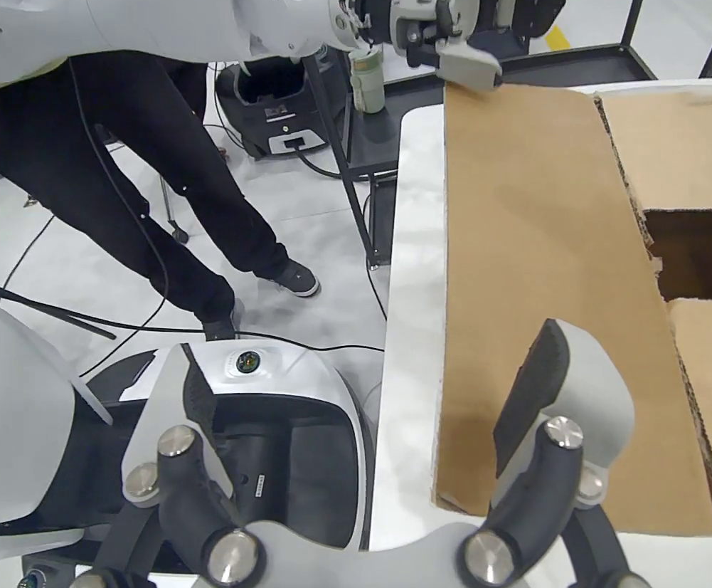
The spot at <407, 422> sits 329 mm from the camera.
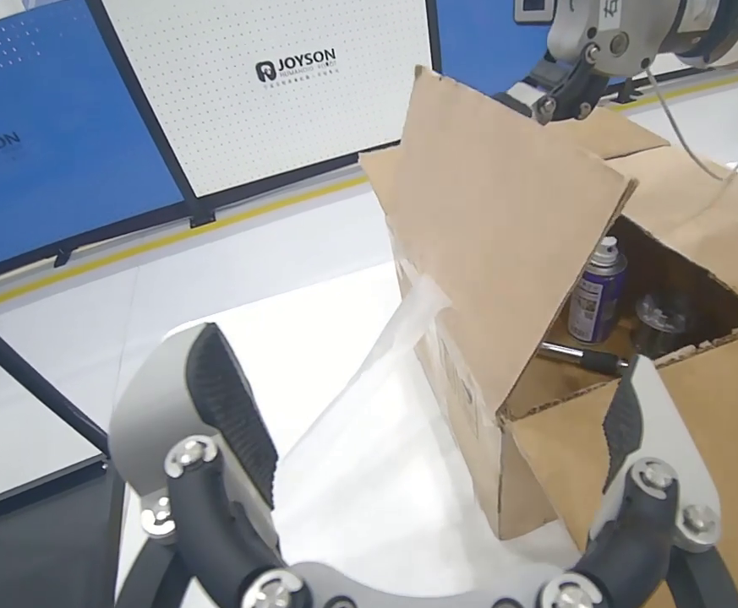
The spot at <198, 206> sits 2262 mm from the camera.
